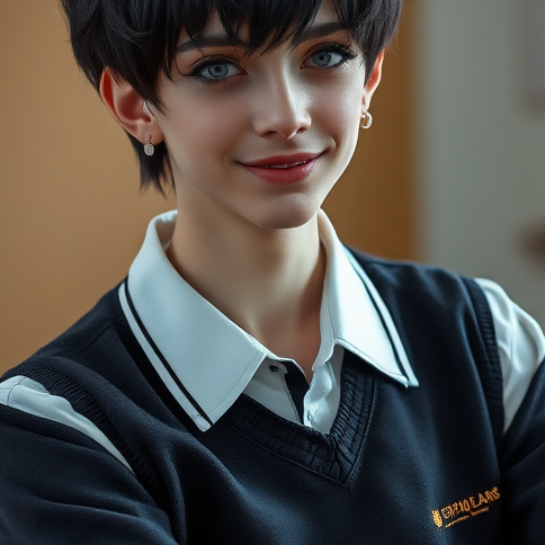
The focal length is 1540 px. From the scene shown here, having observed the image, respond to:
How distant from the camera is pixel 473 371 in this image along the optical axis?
4.23 feet

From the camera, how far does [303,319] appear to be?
128cm

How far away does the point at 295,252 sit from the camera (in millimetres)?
1275

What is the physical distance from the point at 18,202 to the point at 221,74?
3.98 metres

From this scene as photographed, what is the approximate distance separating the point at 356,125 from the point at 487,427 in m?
0.27

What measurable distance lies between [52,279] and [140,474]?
13.2 ft

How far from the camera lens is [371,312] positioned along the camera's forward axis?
1.30 meters

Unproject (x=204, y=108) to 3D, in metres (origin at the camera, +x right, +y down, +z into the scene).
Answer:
(-0.05, -0.12, 1.16)

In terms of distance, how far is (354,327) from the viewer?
4.14ft

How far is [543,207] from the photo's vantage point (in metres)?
5.33

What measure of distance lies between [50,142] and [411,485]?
401cm

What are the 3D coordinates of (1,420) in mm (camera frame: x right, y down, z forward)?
(-194, 107, 1114)

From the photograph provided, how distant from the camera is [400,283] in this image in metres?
1.36

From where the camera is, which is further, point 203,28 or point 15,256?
point 15,256

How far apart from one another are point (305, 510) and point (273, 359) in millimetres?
123

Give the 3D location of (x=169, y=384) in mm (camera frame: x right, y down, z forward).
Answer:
(-79, 86, 1178)

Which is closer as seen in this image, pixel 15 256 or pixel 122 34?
pixel 122 34

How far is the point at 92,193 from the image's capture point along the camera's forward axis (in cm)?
510

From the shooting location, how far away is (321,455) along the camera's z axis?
46.5 inches

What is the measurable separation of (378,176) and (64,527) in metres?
4.45
